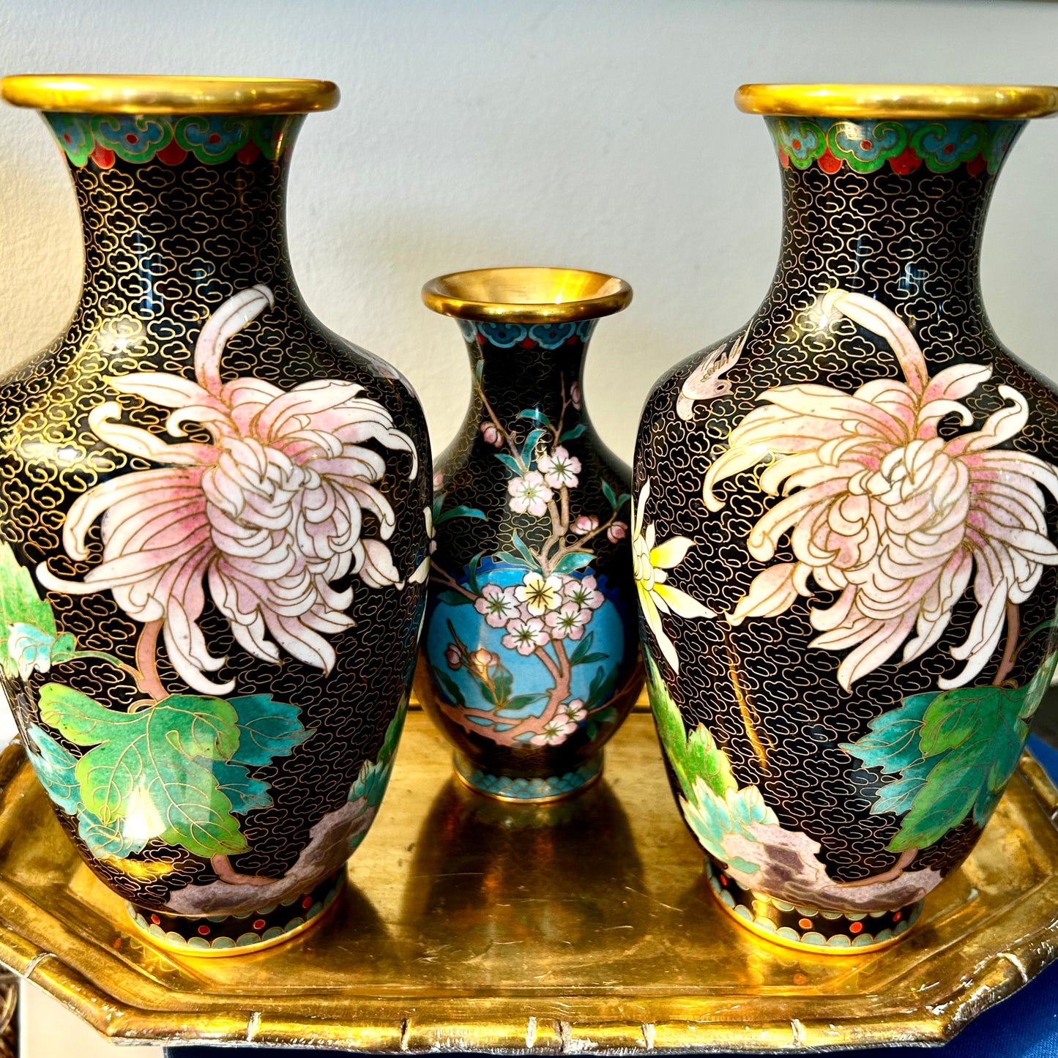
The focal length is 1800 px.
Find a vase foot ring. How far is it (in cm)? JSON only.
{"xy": [239, 925], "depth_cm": 60.0}
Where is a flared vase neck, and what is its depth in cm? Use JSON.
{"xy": [177, 206], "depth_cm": 52.6}
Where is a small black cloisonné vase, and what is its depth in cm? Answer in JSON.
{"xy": [530, 543], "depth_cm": 63.4}
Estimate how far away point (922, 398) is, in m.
0.53
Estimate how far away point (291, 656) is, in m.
0.54
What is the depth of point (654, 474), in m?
0.57
